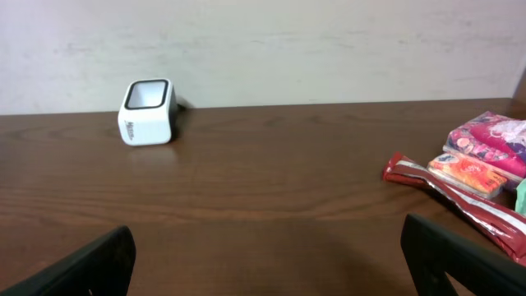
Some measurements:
Operator: How far laterally do the gripper fingers have to travel to be aligned with the white barcode scanner near (149, 108), in millimeters?
Robot: Left by 197 millimetres.
Operator: The long red wrapper near (499, 222) sideways from the fingers: how far, in millimeters?
Robot: Right by 247 millimetres.
Operator: How far forward along the tool axis does the long red wrapper near (499, 222) sit relative to the gripper's fingertips, in millimeters?
Robot: 148 millimetres.
Operator: What is the depth gap between the gripper fingertips and the white barcode scanner near (149, 108), along the approach direction only, in millimeters?
Robot: 377 millimetres.
